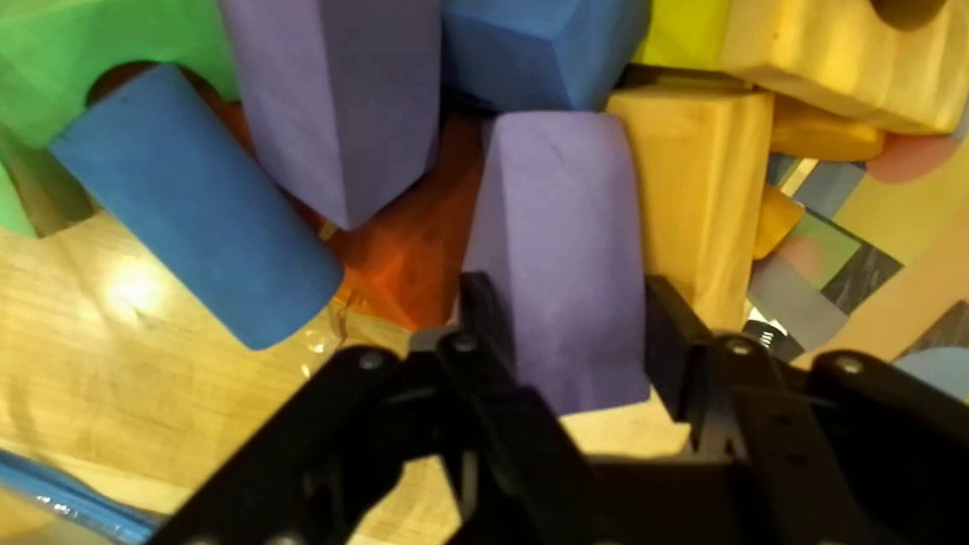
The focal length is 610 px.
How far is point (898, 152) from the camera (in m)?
0.179
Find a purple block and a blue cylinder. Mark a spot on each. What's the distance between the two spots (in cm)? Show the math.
Purple block: at (571, 222), depth ≈ 15.4 cm
Blue cylinder: at (197, 205), depth ≈ 16.4 cm
Gap in the image plane ≈ 9.9 cm
Depth gap = 16.4 - 15.4 = 1.0 cm
Distance = √(gap in the image plane² + depth gap²) = √(9.9² + 1.0²) = 10.0 cm
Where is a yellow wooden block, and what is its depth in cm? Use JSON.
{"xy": [697, 197], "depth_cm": 16.1}
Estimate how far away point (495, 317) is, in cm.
15.0
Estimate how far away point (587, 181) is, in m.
0.155
